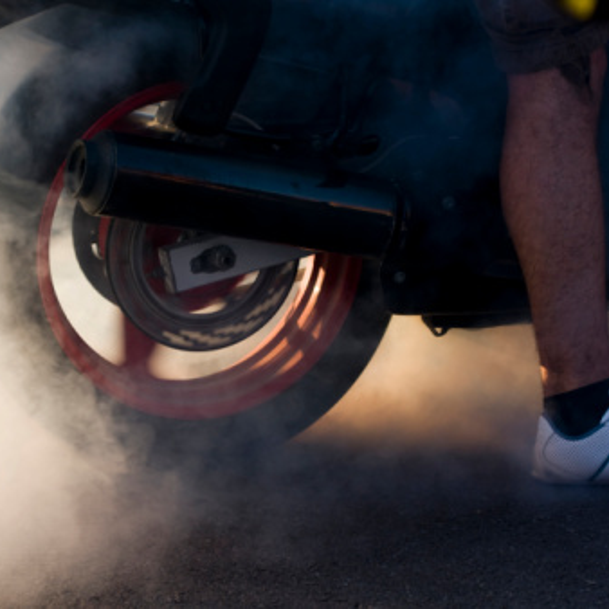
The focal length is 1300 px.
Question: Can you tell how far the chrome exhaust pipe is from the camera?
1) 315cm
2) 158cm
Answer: 2

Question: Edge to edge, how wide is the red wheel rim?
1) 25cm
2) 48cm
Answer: 2

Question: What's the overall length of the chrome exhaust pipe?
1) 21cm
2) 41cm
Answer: 2

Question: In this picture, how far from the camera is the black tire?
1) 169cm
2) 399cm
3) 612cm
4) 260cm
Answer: 1

